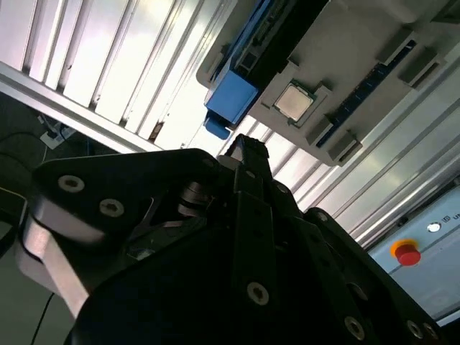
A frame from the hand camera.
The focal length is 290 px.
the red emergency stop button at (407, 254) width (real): 0.028 metres
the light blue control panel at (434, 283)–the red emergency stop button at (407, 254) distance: 0.120 metres
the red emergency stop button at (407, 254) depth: 0.383 metres
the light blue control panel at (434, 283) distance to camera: 0.443 metres
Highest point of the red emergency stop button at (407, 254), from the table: 0.054 metres
